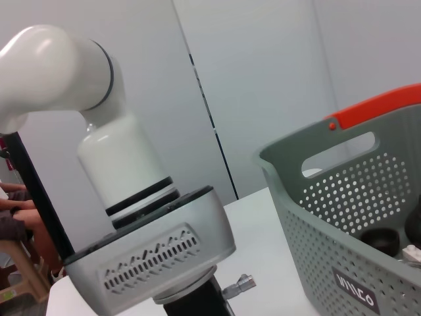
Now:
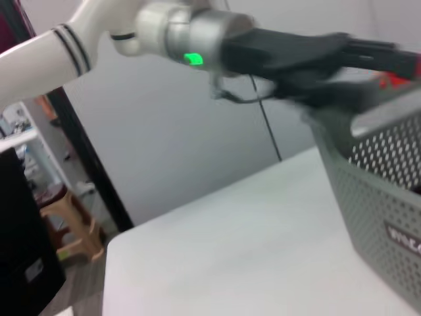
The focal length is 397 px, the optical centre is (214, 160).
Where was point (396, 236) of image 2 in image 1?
[344, 284]
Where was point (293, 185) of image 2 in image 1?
[248, 225]
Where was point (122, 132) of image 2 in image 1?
[73, 167]
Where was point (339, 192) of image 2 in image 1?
[289, 235]
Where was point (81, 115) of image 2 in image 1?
[28, 148]
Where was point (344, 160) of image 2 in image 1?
[293, 203]
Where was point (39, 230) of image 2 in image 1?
out of view
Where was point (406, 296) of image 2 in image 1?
out of view
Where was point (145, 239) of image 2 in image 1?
hidden
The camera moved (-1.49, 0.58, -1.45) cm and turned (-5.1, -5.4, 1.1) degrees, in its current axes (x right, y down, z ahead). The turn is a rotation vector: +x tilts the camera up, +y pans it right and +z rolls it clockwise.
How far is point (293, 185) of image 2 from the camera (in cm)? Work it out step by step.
Same point in image 1: (248, 225)
Lens distortion: small
With the camera's turn undone = (248, 225) rotated by (5.1, 5.4, -1.1) degrees = (286, 189)
Disparity in x = 286 - 293 = -7 px, too small to triangulate
Estimated depth: about 73.6 cm
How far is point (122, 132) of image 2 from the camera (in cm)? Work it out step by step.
Same point in image 1: (73, 167)
Lens distortion: small
With the camera's turn undone = (73, 167) rotated by (5.1, 5.4, -1.1) degrees = (113, 134)
Disparity in x = 113 - 122 = -9 px, too small to triangulate
Estimated depth: about 86.9 cm
